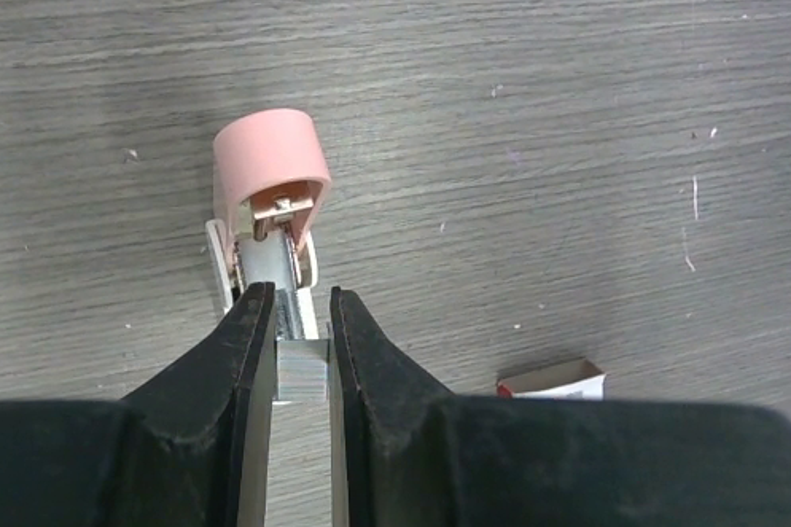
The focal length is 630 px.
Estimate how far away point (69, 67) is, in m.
0.170
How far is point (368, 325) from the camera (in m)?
0.115
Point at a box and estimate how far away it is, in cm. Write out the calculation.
Position in the image: (576, 378)
Edges: (502, 378), (603, 378)
Size in pixels = 603 - 502 = 101 px
Physical size ≈ 3.7 cm
Distance from the camera = focal length · physical size / size in pixels = 630 · 3.7 / 101 = 23.1 cm
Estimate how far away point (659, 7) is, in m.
0.212
